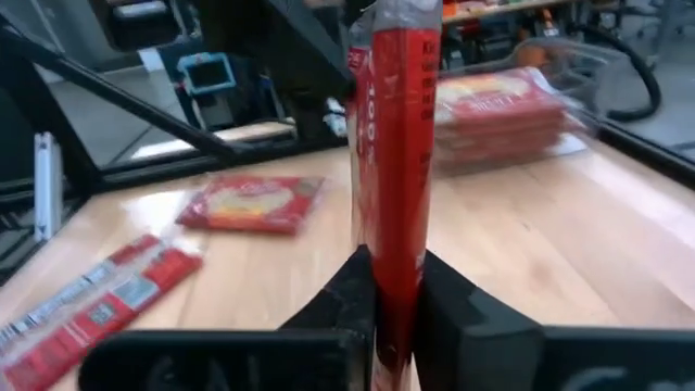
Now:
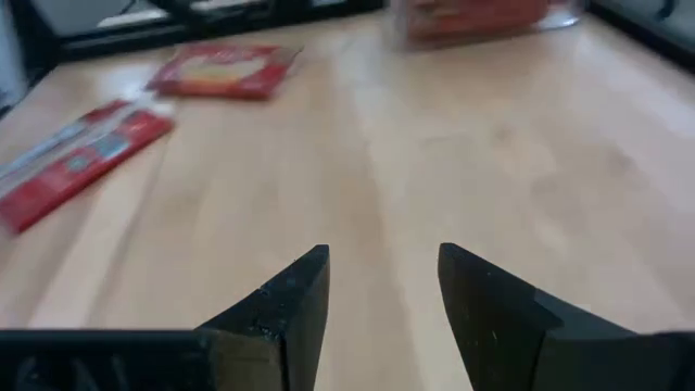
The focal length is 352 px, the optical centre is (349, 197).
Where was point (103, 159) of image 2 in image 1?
[128, 306]
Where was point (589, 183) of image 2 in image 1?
hidden
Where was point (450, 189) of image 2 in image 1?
hidden
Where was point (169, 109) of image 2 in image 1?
[198, 245]
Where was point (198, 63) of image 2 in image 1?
[225, 196]
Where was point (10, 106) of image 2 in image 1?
[45, 241]
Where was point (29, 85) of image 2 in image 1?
[65, 216]
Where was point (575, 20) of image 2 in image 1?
[586, 146]
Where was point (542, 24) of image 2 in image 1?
[556, 151]
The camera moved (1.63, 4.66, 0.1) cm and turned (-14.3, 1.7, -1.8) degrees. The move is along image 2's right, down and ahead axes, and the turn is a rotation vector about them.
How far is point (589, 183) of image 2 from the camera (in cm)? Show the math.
Same point in image 1: hidden, so can't triangulate
Depth ≈ 24.6 cm
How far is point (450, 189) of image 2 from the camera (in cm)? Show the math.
Same point in image 1: hidden, so can't triangulate
Depth ≈ 25.7 cm
